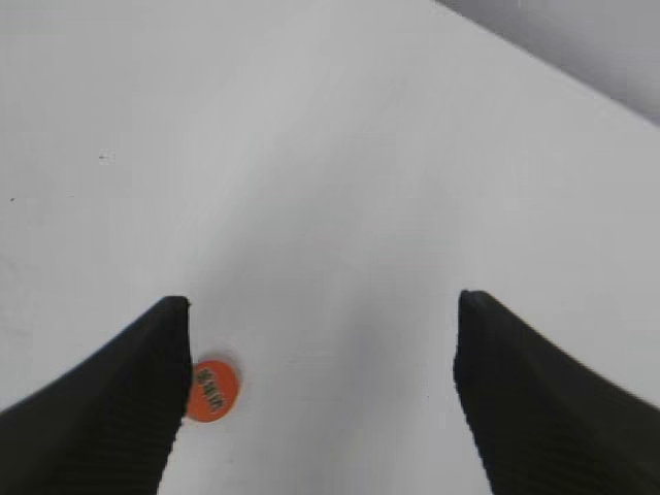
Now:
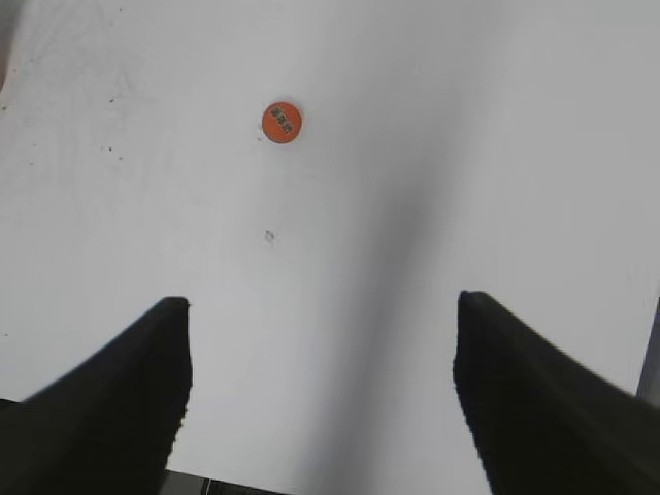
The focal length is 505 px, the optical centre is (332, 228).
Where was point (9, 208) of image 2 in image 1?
out of view
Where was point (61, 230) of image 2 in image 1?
out of view
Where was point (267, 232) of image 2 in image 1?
out of view
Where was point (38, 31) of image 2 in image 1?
out of view
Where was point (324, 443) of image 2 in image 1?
out of view
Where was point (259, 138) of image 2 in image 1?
hidden
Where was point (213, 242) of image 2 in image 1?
out of view
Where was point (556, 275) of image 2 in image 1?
out of view
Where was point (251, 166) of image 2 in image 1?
hidden
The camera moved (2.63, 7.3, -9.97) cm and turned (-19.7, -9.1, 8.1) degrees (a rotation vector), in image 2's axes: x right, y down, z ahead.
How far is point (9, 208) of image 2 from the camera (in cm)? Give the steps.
In image 1: out of view, so can't triangulate
Depth by eye ≈ 36.1 cm
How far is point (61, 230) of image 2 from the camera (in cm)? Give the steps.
In image 1: out of view, so can't triangulate
Depth by eye ≈ 36.4 cm
